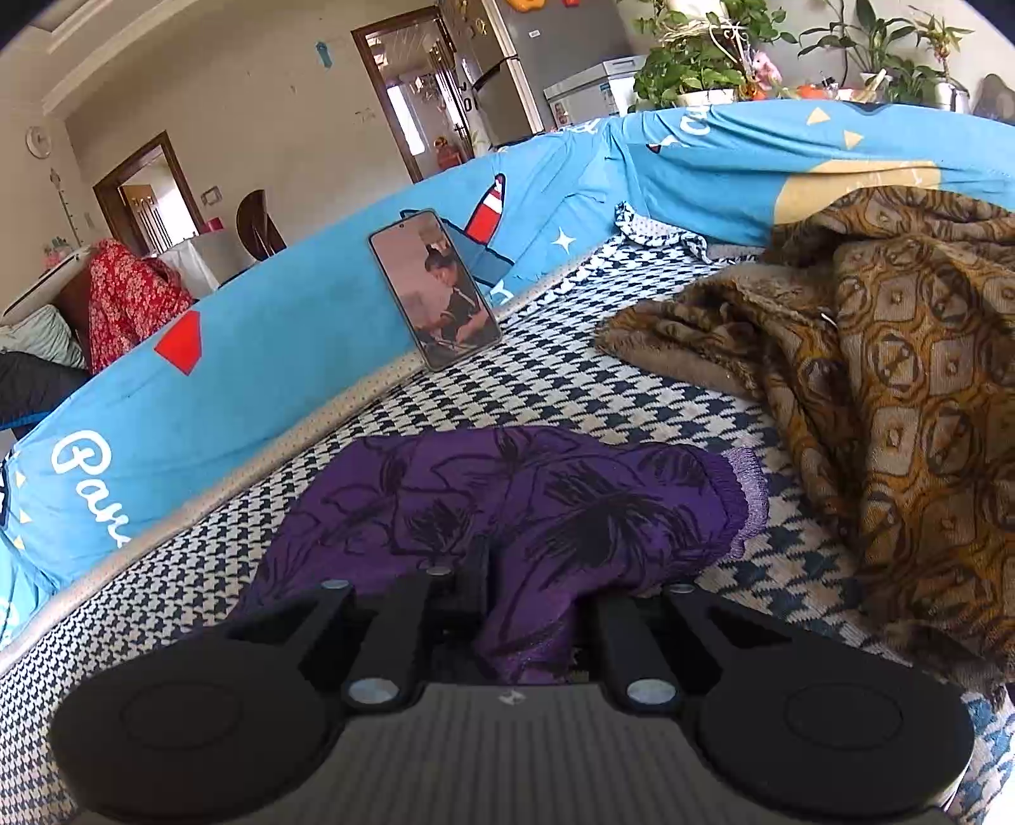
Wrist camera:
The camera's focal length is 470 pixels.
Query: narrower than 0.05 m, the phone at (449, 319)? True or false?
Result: false
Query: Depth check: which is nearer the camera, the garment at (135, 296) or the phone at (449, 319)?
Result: the phone
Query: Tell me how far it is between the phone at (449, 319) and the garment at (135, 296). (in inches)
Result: 46.9 in
